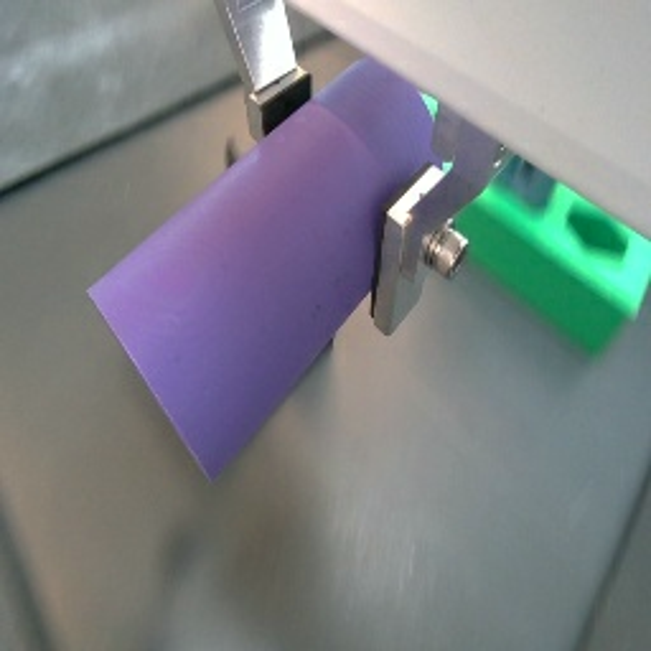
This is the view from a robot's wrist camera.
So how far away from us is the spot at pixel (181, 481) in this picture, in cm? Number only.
25.5

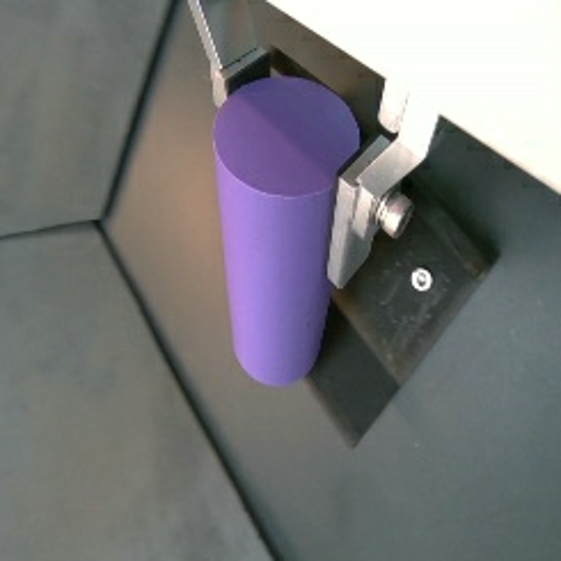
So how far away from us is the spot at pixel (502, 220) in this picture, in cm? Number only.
18.4

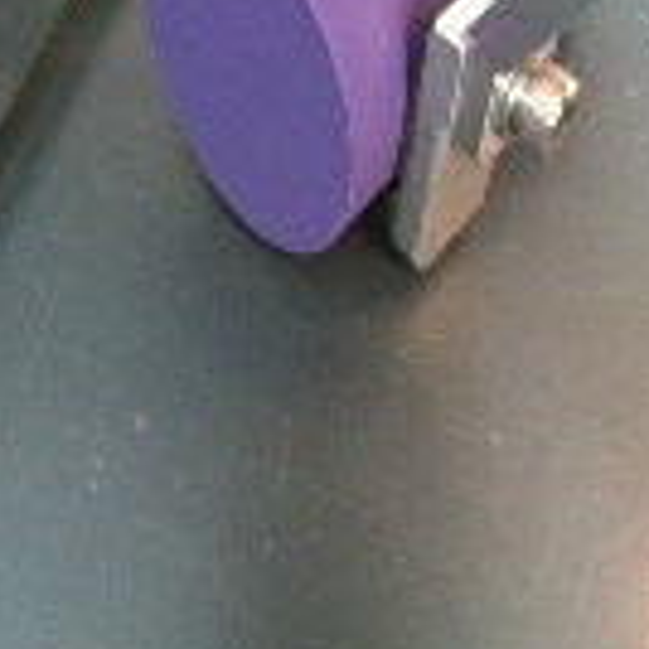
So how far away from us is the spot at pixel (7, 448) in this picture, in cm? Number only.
12.1

